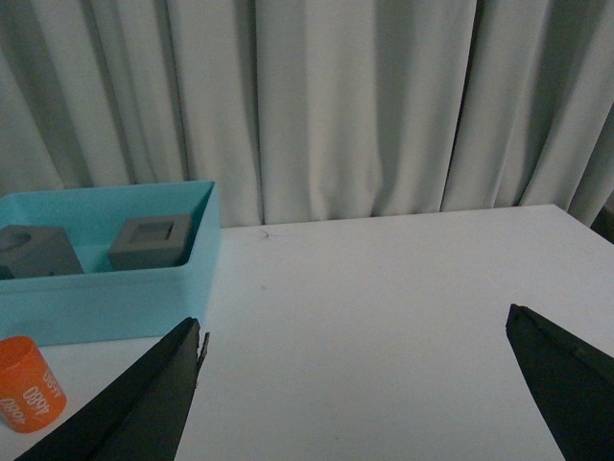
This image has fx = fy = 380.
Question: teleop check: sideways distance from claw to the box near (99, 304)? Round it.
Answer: Left: 9 in

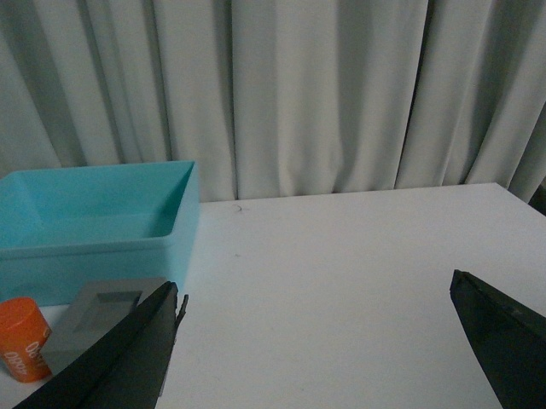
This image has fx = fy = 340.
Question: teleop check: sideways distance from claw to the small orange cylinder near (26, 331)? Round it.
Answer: Left: 10 in

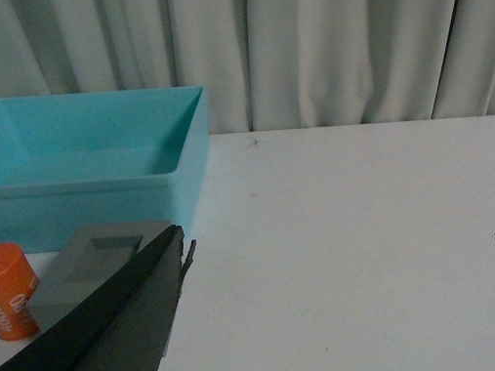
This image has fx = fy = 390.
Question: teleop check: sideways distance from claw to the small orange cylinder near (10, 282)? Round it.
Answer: Left: 10 in

